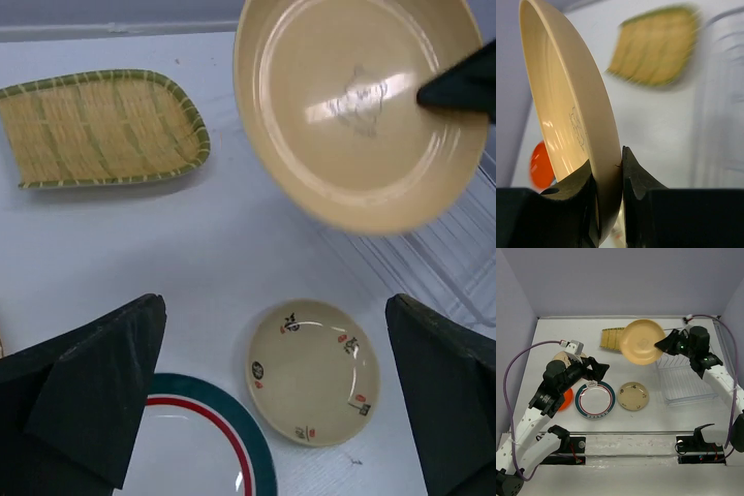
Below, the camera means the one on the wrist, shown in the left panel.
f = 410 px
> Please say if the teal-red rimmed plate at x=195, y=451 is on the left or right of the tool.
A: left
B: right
A
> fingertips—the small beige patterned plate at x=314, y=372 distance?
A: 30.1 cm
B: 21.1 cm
A
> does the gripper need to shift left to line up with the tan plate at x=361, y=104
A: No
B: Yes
A
